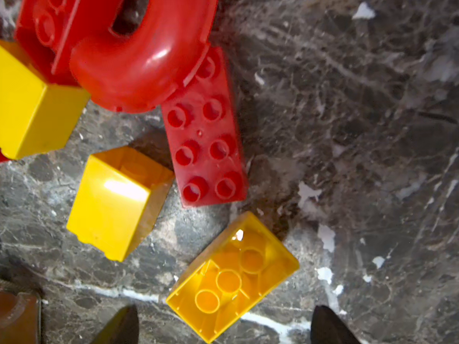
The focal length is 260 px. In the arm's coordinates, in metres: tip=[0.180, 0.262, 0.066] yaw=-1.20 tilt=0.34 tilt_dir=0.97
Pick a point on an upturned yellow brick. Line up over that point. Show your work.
Upturned yellow brick: pixel (231, 278)
Spot straight below the gripper: (232, 270)
Error right in the image ~ 0.000 m
Error up in the image ~ -0.003 m
Image right, in the arm's axes = (cos(yaw), sin(yaw)) = (cos(-1.20), sin(-1.20)) = (0.362, -0.932)
Image up, in the arm's axes = (-sin(yaw), cos(yaw)) = (0.932, 0.362)
Move = error right * image right + error up * image up = 0.000 * (0.362, -0.932) + (-0.003) * (0.932, 0.362) = (-0.003, -0.001) m
New position = tip + move = (0.180, 0.262) + (-0.003, -0.001) = (0.177, 0.261) m
Length of the move = sqrt((-0.003)**2 + (-0.001)**2) = 0.003 m
Lined up before the move (within 0.02 m)? 0.003 < 0.02, so yes
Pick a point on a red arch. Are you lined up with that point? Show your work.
Red arch: pixel (151, 31)
Spot straight below the gripper: (232, 270)
Error right in the image ~ -0.030 m
Error up in the image ~ 0.097 m
Image right, in the arm's axes = (cos(yaw), sin(yaw)) = (cos(-1.20), sin(-1.20)) = (0.362, -0.932)
Image up, in the arm's axes = (-sin(yaw), cos(yaw)) = (0.932, 0.362)
Move = error right * image right + error up * image up = -0.030 * (0.362, -0.932) + 0.097 * (0.932, 0.362) = (0.080, 0.063) m
New position = tip + move = (0.180, 0.262) + (0.080, 0.063) = (0.260, 0.325) m
Length of the move = sqrt(0.080**2 + 0.063**2) = 0.102 m
Lined up (within 0.02 m)? 0.102 >= 0.02, so no
